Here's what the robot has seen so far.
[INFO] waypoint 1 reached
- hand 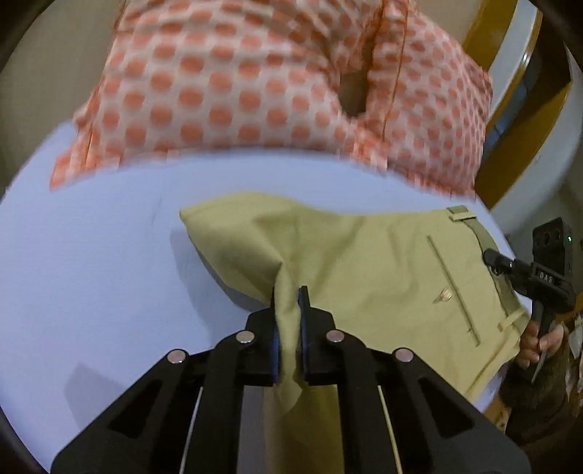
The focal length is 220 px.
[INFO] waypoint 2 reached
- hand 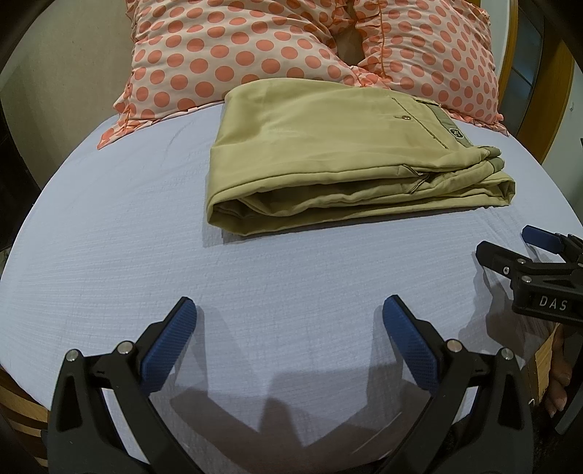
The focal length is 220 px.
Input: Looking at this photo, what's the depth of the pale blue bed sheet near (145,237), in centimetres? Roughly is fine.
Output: Estimated at 14 cm.
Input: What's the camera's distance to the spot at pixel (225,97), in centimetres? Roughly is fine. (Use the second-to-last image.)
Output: Somewhere near 22 cm.
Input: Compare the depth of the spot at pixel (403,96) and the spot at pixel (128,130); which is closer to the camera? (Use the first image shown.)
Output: The spot at pixel (128,130) is nearer the lens.
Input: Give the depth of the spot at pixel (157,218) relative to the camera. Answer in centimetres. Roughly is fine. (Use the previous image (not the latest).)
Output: 19 cm or so.
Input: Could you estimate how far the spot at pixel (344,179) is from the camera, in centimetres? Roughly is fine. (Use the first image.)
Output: The depth is 32 cm.
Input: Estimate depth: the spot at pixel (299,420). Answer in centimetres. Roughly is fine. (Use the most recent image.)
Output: Estimated at 8 cm.
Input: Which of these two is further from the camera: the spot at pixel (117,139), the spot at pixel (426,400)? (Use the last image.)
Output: The spot at pixel (117,139) is farther.
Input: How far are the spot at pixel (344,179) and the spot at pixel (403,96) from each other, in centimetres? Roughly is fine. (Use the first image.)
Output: Around 23 cm.
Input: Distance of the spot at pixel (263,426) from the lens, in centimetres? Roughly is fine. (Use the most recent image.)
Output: Estimated at 8 cm.
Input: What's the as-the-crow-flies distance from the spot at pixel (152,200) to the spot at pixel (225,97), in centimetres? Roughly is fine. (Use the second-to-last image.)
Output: ~15 cm
